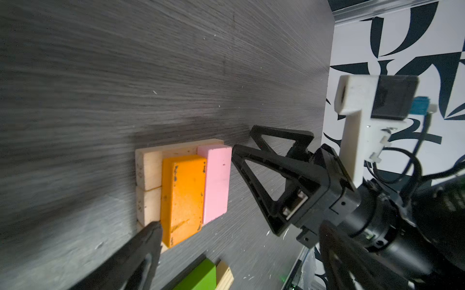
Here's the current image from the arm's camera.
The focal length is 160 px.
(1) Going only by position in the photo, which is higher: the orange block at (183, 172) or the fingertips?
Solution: The orange block at (183, 172)
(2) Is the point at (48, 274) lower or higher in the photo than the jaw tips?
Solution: Lower
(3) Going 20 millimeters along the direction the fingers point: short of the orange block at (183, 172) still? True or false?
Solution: True
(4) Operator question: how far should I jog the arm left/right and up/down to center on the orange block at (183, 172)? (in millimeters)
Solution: 37 to the left and 17 up
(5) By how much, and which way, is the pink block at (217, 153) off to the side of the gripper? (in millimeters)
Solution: 16 to the left
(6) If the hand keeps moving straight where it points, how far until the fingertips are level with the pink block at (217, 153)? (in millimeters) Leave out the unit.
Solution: 55
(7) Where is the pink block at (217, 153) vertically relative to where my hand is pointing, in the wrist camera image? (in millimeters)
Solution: 16 up
